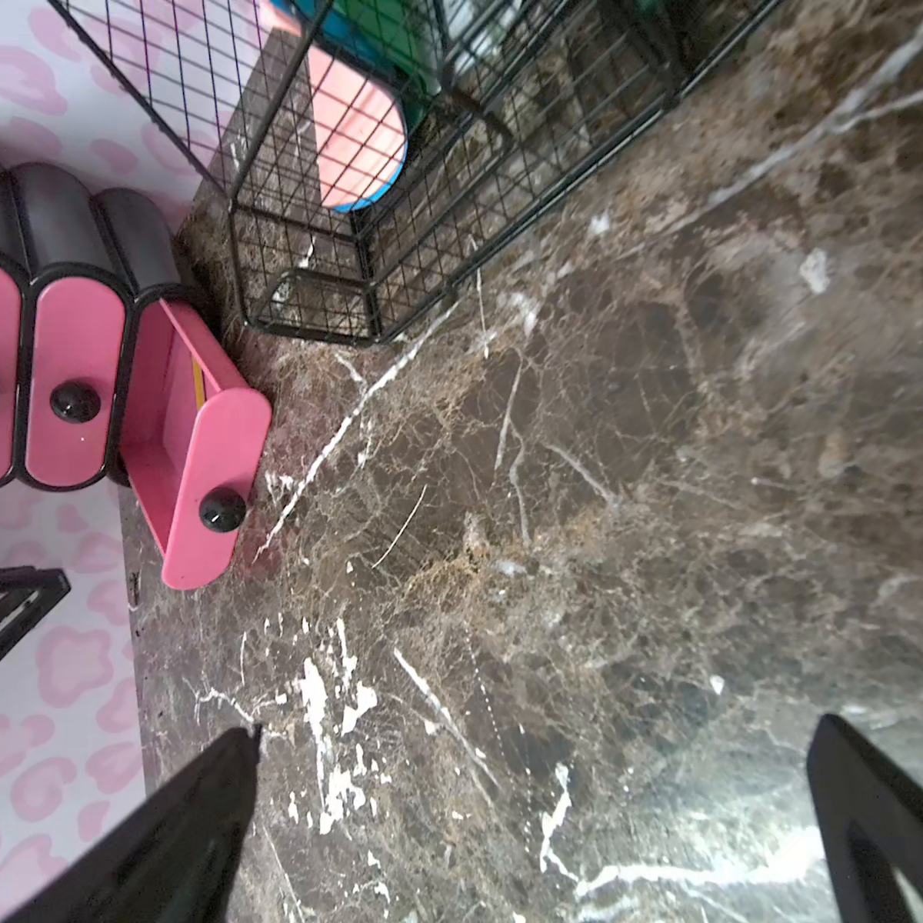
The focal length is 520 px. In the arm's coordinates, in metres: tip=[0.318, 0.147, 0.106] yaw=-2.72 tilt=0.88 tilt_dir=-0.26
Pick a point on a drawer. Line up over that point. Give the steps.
Drawer: pixel (197, 480)
Going straight down, the gripper lands at: (728, 647)
Gap right in the image ≈ -0.352 m
Gap up in the image ≈ 0.049 m
Image right, in the arm's axes = (cos(yaw), sin(yaw)) = (cos(-2.72), sin(-2.72)) = (-0.912, -0.409)
Image up, in the arm's axes = (-sin(yaw), cos(yaw)) = (0.409, -0.912)
Move = gap right × image right + gap up × image up = -0.352 × (-0.912, -0.409) + 0.049 × (0.409, -0.912) = (0.341, 0.099) m
Goal = tip + move = (0.318, 0.147) + (0.341, 0.099) = (0.659, 0.246) m
Distance to move = √(0.341² + 0.099²) = 0.355 m
Lined up already (within 0.02 m)? 0.355 ≥ 0.02, so no
